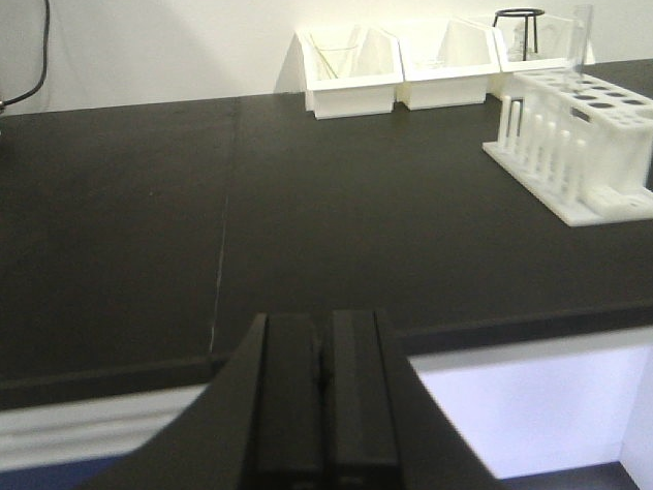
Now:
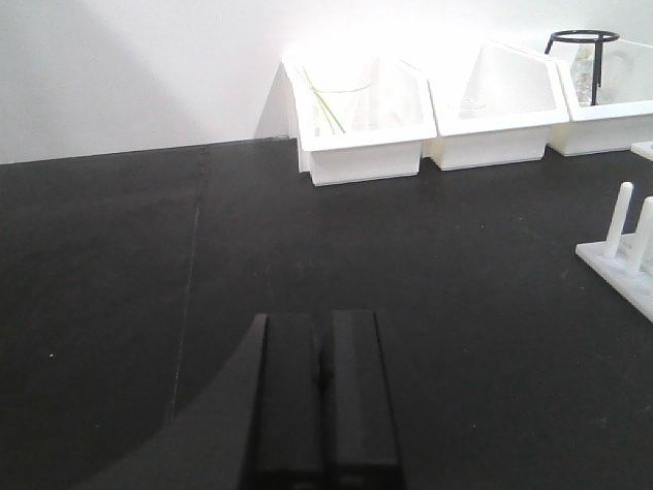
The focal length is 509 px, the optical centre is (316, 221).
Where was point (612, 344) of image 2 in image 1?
[485, 186]
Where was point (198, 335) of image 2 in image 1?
[240, 187]
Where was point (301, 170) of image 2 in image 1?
[307, 109]
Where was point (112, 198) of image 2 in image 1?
[173, 127]
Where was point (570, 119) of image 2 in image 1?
[501, 70]
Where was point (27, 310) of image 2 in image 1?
[132, 178]
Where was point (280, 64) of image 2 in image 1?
[294, 35]
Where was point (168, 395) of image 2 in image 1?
[225, 208]
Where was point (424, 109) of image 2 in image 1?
[395, 63]
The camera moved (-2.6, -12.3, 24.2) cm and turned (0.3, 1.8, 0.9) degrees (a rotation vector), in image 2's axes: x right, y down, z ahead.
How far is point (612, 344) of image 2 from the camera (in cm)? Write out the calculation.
Same point in image 1: (485, 186)
Lens distortion: small
Without the rotation = (485, 186) rotated by (-0.3, -1.8, -0.9) degrees = (467, 187)
Parallax in y = 187 - 344 = -157 px
Pixels from centre = 187 - 221 = -34 px
Depth = (focal length * move down - pixels from centre * move ahead) / parallax = (509 * (-12.3) - (-34) * 24.2) / (-157) = (-6260.7 - (-822.8)) / (-157) = -5437.9 / (-157) = 34.6 cm
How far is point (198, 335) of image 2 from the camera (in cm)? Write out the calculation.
Same point in image 1: (240, 187)
Lens distortion: small
Without the rotation = (240, 187) rotated by (-0.3, -1.8, -0.9) degrees = (223, 191)
Parallax in y = 191 - 335 = -144 px
Pixels from centre = 191 - 221 = -30 px
Depth = (focal length * move down - pixels from centre * move ahead) / parallax = (509 * (-12.3) - (-30) * 24.2) / (-144) = (-6260.7 - (-726)) / (-144) = -5534.7 / (-144) = 38.4 cm
